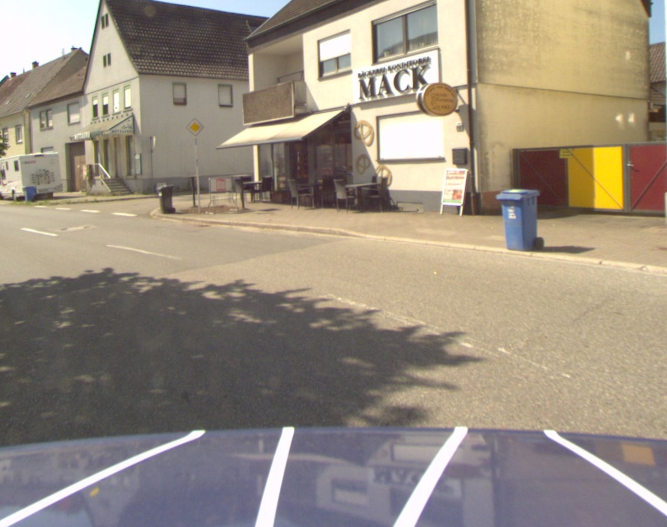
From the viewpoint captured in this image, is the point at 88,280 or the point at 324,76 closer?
the point at 88,280

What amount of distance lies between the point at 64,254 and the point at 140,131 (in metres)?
18.9

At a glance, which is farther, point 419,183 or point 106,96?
point 106,96

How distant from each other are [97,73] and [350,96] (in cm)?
2296

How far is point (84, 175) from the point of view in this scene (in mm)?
34809

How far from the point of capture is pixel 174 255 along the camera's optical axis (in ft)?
33.2

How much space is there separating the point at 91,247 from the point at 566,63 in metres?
13.3

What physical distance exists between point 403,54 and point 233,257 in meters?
8.24

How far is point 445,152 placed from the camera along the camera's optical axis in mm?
12900

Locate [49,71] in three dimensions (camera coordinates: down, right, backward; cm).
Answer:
(-1808, -2738, -4440)

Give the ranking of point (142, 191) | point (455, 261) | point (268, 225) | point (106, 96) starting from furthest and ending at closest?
point (106, 96) > point (142, 191) > point (268, 225) > point (455, 261)

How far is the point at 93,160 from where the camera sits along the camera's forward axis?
32.6m

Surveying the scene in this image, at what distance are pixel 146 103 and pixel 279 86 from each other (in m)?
10.8

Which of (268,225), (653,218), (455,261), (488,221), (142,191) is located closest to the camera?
(455,261)

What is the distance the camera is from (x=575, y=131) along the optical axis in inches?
580

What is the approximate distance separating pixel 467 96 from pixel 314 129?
4890mm

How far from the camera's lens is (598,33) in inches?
585

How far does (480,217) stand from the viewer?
40.9 ft

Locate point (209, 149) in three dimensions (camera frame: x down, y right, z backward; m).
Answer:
(-6.82, -7.59, -29.68)

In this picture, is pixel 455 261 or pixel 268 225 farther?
pixel 268 225

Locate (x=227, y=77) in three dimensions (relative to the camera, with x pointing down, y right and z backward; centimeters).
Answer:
(-1132, -657, -2950)

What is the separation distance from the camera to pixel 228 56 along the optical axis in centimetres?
3084

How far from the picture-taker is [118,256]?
401 inches
